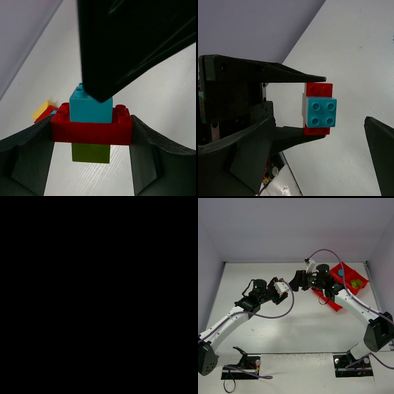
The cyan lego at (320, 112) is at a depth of 17 cm.
